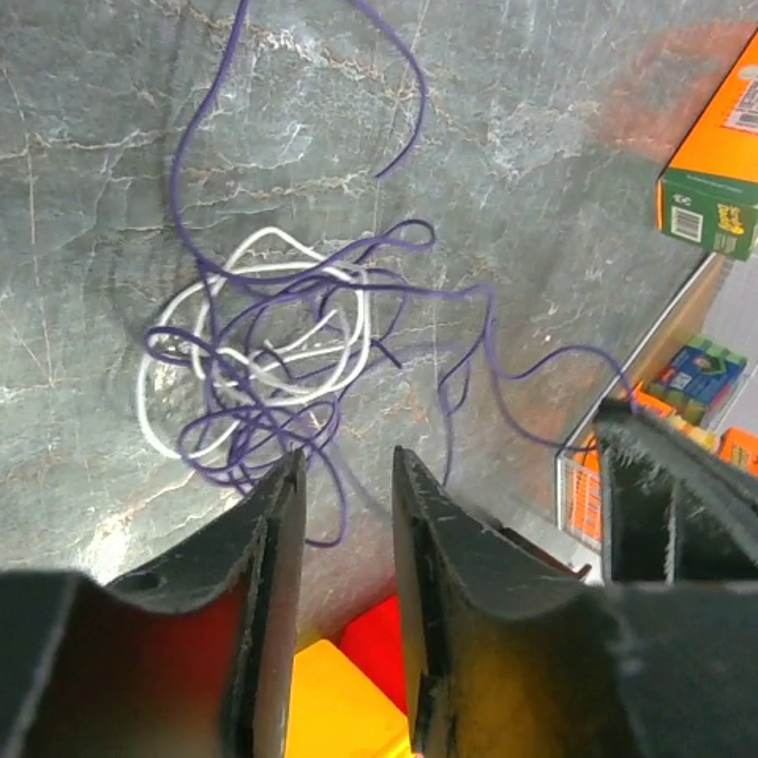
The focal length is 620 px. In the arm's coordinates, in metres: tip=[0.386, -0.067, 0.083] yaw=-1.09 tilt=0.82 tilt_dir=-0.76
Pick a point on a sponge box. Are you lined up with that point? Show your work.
Sponge box: pixel (747, 150)
Spot straight below the gripper: (175, 346)
Gap right in the image ≈ 0.405 m
Gap up in the image ≈ -0.013 m (measured parallel to the ground, though from here the point appears above the landing spot)
Image right, in the arm's axes = (cos(yaw), sin(yaw)) = (cos(-1.09), sin(-1.09)) = (0.462, -0.887)
Image up, in the arm's axes = (-sin(yaw), cos(yaw)) = (0.887, 0.462)
Move = gap right · image right + gap up · image up = 0.405 · (0.462, -0.887) + (-0.013) · (0.887, 0.462) = (0.176, -0.365) m
New position = tip + move = (0.386, -0.067) + (0.176, -0.365) = (0.562, -0.432) m
Length of the move = √(0.176² + (-0.365)²) = 0.405 m
Lined up (within 0.02 m)? 0.405 ≥ 0.02, so no
